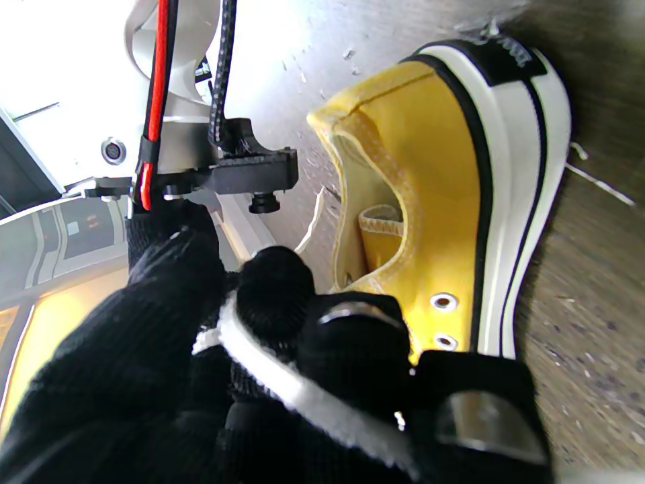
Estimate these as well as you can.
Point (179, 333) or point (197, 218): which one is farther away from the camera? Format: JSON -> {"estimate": "point (197, 218)"}
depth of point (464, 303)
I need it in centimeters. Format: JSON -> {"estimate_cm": 13.9}
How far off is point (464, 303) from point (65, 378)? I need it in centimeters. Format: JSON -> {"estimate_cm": 12.5}
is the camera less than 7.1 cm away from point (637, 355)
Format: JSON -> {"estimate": false}
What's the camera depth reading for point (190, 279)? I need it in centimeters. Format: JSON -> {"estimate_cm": 8.1}
